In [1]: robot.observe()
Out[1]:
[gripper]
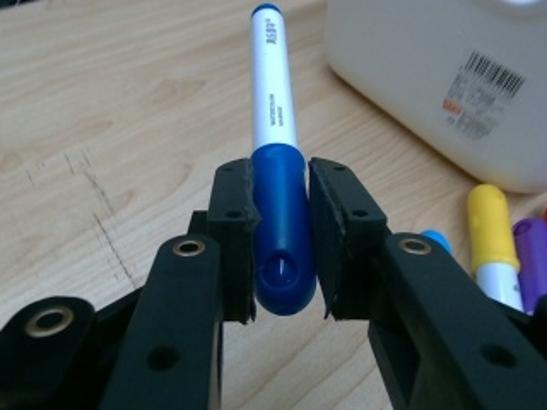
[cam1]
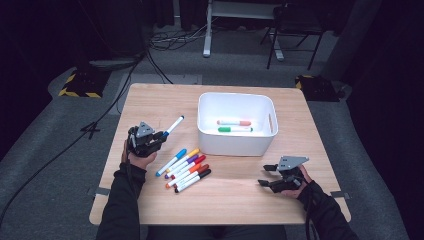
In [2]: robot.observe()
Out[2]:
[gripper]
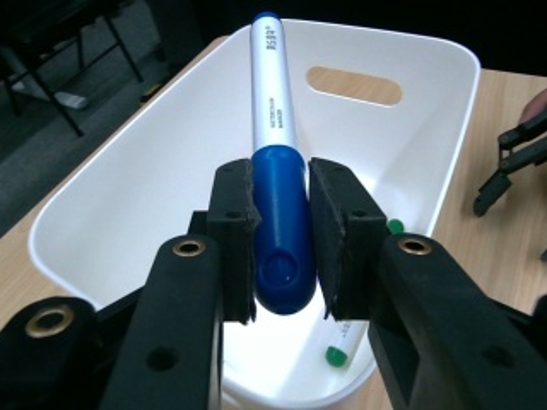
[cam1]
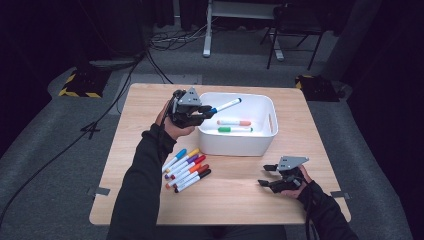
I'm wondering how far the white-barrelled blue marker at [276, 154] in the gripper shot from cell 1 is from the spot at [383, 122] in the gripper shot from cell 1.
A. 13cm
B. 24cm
A
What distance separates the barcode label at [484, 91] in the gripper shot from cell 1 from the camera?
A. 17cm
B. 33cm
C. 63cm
A
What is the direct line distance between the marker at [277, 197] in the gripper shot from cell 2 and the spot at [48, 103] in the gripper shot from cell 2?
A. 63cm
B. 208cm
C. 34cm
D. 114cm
B
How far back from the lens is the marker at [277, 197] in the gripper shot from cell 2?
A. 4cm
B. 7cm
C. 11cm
C
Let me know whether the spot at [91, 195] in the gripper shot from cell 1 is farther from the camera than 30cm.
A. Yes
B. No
B
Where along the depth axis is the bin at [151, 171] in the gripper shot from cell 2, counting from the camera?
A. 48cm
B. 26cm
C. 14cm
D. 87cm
B
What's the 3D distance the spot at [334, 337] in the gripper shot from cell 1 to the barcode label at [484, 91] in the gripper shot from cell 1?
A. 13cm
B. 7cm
A
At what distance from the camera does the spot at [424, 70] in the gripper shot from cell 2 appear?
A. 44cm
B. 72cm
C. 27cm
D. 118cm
C
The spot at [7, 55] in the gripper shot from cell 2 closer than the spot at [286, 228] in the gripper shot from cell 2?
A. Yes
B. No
B
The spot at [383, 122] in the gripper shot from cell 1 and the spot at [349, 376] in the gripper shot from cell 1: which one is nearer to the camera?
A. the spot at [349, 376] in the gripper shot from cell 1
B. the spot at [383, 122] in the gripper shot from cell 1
A
